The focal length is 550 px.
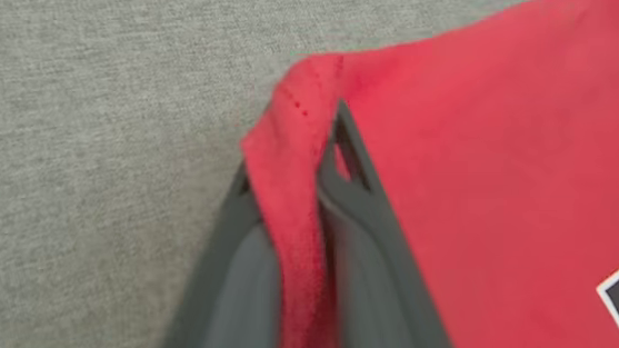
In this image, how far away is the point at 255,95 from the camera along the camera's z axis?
169 millimetres

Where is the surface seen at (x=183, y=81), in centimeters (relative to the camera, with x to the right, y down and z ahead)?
(-3.8, -2.8, 16.1)

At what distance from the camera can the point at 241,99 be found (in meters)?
0.167

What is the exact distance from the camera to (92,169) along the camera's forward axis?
14.1 centimetres

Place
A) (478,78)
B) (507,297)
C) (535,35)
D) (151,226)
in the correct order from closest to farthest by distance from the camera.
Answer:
(151,226)
(507,297)
(478,78)
(535,35)

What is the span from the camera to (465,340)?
162 mm

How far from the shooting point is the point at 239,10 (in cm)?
17.9

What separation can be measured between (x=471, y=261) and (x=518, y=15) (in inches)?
4.77

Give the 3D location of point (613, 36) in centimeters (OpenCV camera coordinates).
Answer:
(14.8, -6.7, 25.9)

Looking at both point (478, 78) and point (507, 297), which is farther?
point (478, 78)

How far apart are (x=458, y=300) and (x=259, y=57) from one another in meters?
0.095

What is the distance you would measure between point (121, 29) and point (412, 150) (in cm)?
10.0

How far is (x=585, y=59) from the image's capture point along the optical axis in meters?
0.241

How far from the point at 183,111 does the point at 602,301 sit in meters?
0.151

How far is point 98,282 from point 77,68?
59mm

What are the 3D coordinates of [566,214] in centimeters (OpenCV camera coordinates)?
(9.0, 1.4, 19.8)

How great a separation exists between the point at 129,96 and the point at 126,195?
0.096ft

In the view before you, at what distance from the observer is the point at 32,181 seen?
0.440 ft

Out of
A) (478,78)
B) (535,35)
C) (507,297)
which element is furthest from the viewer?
(535,35)

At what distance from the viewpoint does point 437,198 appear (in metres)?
0.176

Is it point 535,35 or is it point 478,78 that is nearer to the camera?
point 478,78

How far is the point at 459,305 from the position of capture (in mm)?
166

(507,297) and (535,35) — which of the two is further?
(535,35)
